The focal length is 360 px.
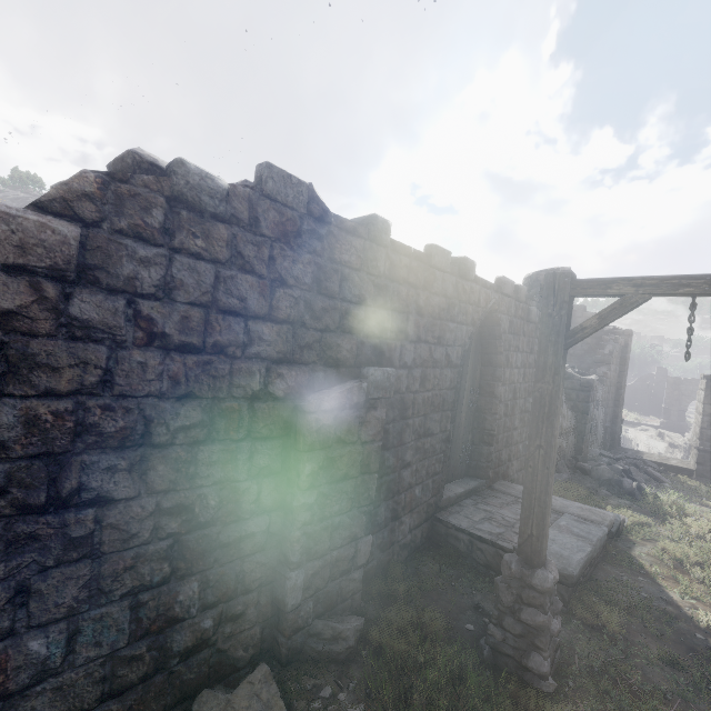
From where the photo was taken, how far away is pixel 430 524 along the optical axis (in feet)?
22.4

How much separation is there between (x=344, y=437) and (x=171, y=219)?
2.88 meters

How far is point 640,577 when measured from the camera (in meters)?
6.67

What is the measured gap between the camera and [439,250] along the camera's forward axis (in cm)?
570

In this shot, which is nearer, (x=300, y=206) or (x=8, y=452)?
(x=8, y=452)

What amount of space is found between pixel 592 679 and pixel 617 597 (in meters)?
2.20

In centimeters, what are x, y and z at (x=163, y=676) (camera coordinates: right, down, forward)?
(-174, 290, 322)

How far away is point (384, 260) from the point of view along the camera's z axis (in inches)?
191

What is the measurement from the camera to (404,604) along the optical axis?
518 centimetres

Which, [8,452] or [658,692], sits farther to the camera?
[658,692]

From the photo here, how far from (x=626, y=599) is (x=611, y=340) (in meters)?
19.2

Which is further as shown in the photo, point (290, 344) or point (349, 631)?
point (349, 631)

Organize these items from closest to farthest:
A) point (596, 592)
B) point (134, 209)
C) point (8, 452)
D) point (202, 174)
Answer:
point (8, 452)
point (134, 209)
point (202, 174)
point (596, 592)

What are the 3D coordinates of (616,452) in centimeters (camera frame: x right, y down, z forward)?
(1437, 536, 1961)

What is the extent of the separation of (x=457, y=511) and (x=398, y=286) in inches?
190

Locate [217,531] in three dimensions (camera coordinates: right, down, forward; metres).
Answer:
(-1.35, 1.72, 3.48)

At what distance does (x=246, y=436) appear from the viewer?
11.9 ft

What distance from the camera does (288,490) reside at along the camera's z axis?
158 inches

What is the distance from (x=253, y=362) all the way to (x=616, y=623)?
6.46 metres

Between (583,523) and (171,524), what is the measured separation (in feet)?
24.5

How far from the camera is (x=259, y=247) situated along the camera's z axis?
356 cm

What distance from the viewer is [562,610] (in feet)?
17.7

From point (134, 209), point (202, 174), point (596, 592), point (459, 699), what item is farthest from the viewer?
point (596, 592)
